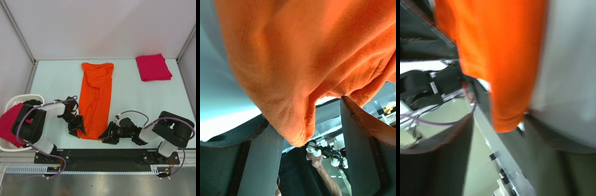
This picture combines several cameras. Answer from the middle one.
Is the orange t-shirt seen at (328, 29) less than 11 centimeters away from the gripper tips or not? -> Yes.
